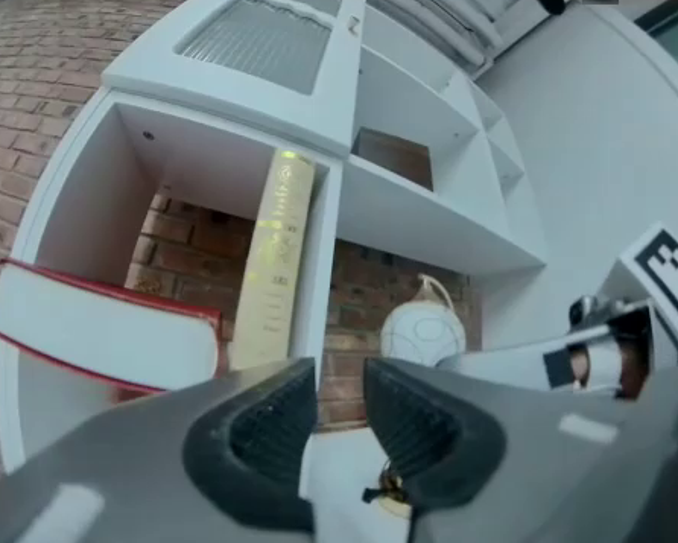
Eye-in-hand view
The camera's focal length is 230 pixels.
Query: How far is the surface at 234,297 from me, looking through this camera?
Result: Around 18.0 in.
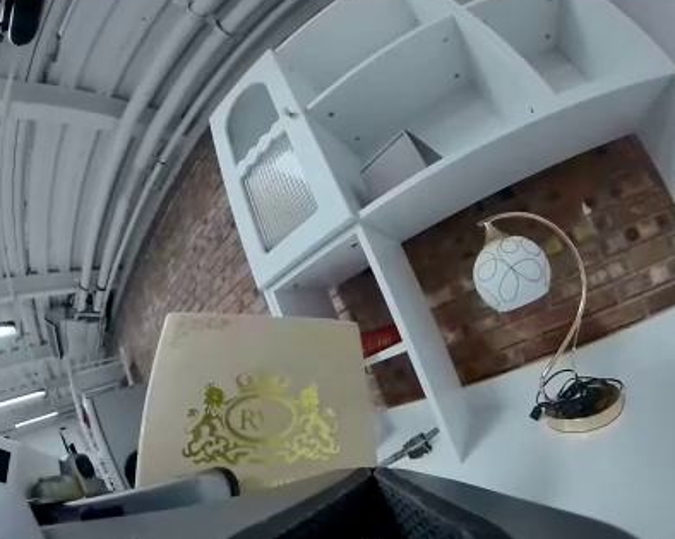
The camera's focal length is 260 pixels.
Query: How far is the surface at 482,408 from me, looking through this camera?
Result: Around 19.0 in.
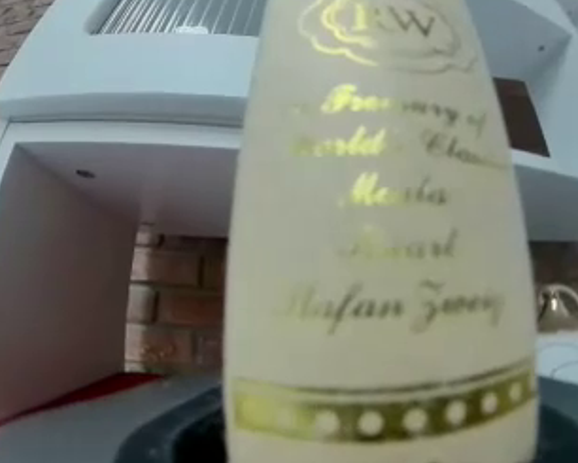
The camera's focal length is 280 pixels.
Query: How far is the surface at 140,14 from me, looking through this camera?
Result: Around 7.4 in.
